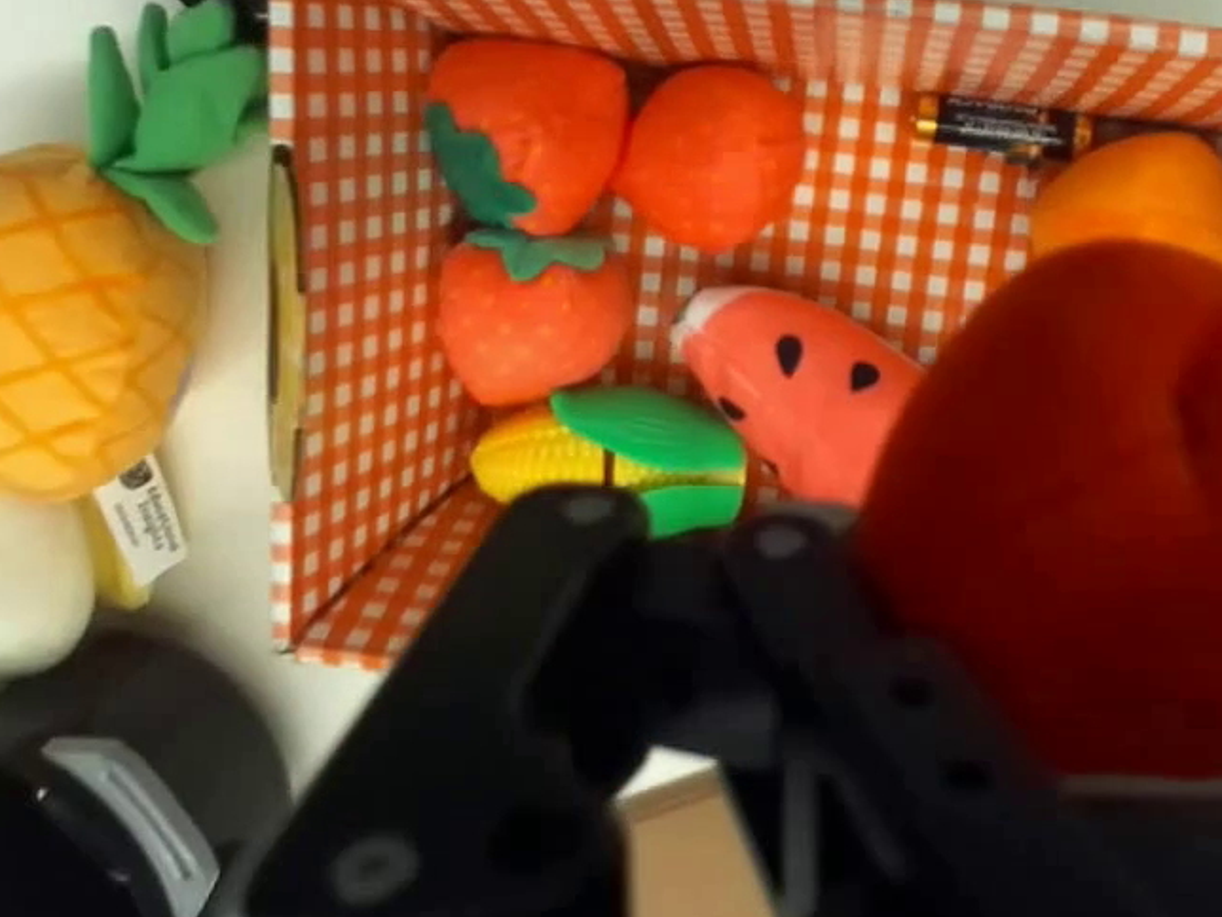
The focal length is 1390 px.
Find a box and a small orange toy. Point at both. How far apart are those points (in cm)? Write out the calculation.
Box: pixel (858, 243), depth ≈ 39.7 cm
Small orange toy: pixel (530, 319), depth ≈ 37.0 cm
Offset across the image ≈ 9.2 cm
Depth offset = 39.7 − 37.0 = 2.7 cm
Total distance = √(offset across the image² + depth offset²) = √(9.2² + 2.7²) = 9.6 cm
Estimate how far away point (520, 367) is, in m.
0.38
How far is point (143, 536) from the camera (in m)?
0.44
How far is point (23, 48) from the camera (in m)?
0.43
